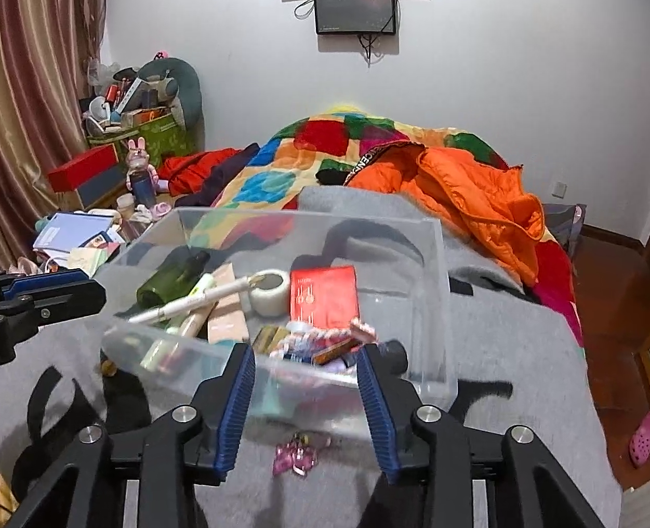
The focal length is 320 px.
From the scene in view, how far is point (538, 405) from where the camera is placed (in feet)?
0.596

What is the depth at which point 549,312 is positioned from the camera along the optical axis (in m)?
0.273

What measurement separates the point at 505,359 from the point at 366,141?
2.466 feet

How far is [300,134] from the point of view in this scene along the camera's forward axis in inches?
33.65

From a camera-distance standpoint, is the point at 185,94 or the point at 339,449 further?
the point at 185,94

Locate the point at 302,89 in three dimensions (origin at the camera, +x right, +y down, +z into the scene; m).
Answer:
(-0.112, -0.969, 1.590)

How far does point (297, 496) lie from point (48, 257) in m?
0.953

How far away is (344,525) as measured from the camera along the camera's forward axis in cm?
13.3

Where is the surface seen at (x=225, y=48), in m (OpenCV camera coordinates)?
(-0.546, -1.253, 1.487)

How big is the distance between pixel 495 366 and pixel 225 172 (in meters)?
0.956

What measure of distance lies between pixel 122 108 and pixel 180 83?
377 millimetres

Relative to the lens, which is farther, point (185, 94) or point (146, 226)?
point (185, 94)

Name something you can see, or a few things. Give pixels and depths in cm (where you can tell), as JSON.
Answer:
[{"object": "orange jacket", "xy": [474, 188], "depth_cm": 47.2}, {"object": "grey blanket", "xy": [516, 371], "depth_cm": 20.6}, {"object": "clear plastic box", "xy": [308, 215]}, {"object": "small pink clip", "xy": [295, 452], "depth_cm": 17.1}]

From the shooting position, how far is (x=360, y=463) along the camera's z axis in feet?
0.547

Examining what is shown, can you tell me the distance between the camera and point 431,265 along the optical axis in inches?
9.13

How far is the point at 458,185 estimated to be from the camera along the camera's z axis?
46.3 centimetres

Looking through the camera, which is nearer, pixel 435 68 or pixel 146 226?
pixel 146 226

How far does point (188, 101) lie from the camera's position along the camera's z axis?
159.0cm
